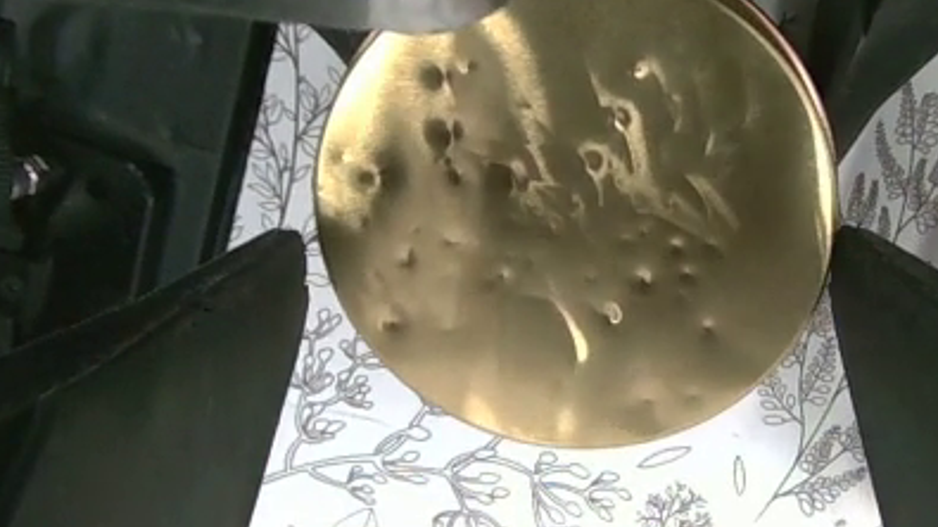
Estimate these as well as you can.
Give the distance from the end effector fingertips to the gold lid at (578, 205). (in cm) Roughly is fine.

The gold lid at (578, 205) is 1 centimetre away.

